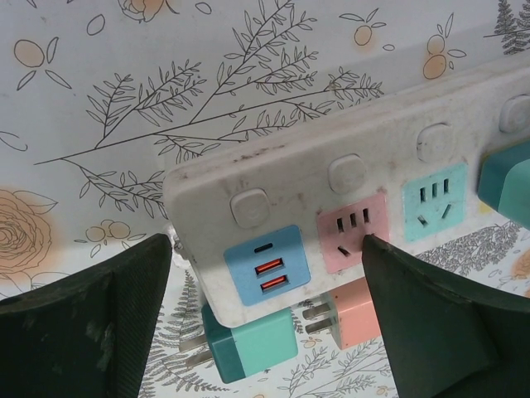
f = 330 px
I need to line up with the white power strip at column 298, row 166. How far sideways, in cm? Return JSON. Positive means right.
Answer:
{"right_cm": 1.3}
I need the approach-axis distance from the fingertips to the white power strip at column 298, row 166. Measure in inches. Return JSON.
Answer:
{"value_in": 0.4}
